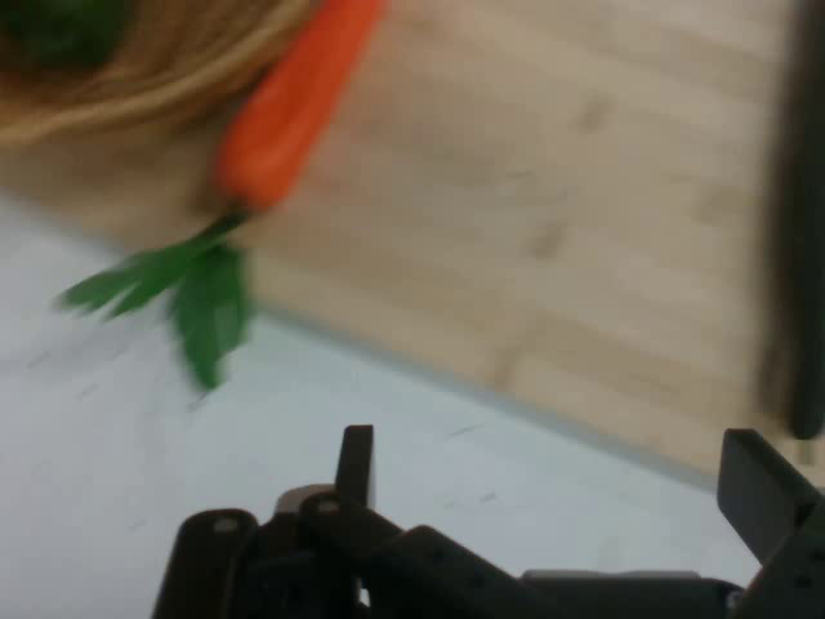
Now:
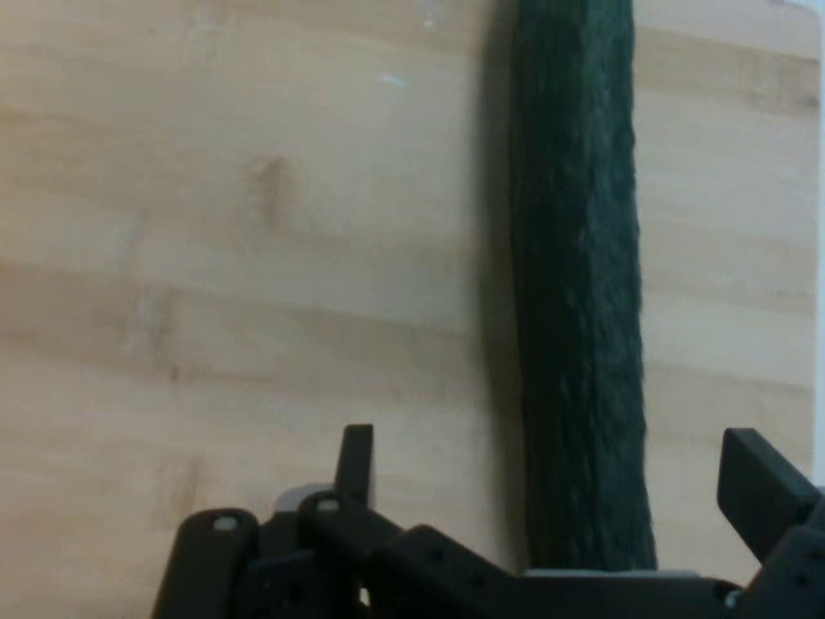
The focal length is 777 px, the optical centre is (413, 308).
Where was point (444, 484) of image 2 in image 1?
[718, 117]
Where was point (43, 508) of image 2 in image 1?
[494, 80]
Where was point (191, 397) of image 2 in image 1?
[581, 39]
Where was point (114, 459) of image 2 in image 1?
[535, 63]
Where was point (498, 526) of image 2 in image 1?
[745, 148]
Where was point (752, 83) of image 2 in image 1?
out of view
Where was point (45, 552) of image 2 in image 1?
[493, 102]
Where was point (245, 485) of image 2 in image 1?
[604, 92]
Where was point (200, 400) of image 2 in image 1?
[586, 41]
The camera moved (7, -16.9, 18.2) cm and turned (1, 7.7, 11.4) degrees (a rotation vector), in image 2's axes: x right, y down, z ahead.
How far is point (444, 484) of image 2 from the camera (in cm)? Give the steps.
Match in image 1: (718, 117)
Lens distortion: small
Corrected for the turn = (718, 117) rotated by (-1, -7.7, -11.4) degrees = (563, 94)
Parallax in y = 94 - 484 = -390 px
Pixels from centre = 94 - 308 = -214 px
Depth = (focal length * move down - pixels from centre * move ahead) / parallax = (777 * (-16.9) - (-214) * 18.2) / (-390) = (-13131.3 - (-3894.8)) / (-390) = -9236.5 / (-390) = 23.7 cm
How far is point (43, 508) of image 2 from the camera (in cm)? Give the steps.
Match in image 1: (494, 80)
Lens distortion: small
Corrected for the turn = (494, 80) rotated by (-1, -7.7, -11.4) degrees = (345, 94)
Parallax in y = 94 - 508 = -414 px
Pixels from centre = 94 - 308 = -214 px
Depth = (focal length * move down - pixels from centre * move ahead) / parallax = (777 * (-16.9) - (-214) * 18.2) / (-414) = (-13131.3 - (-3894.8)) / (-414) = -9236.5 / (-414) = 22.3 cm
